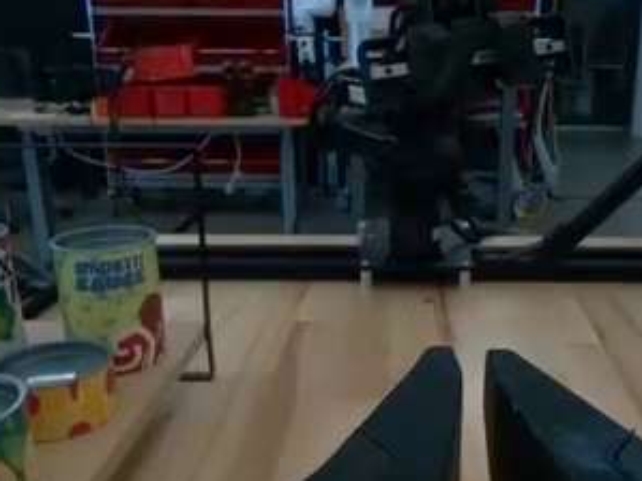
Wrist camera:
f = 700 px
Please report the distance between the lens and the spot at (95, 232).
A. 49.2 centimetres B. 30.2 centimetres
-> A
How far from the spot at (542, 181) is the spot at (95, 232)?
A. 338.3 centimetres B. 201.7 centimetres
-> A
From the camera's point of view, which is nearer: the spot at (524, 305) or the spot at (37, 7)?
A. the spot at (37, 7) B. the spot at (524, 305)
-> B
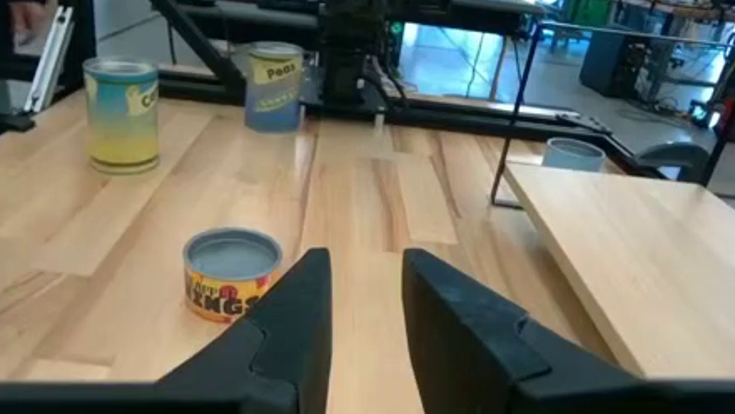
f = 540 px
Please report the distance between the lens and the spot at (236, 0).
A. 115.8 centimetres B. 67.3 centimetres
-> A
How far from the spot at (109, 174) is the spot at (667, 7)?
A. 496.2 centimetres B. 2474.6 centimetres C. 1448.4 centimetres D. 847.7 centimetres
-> A
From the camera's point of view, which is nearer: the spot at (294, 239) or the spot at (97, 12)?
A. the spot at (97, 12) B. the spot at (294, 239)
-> B
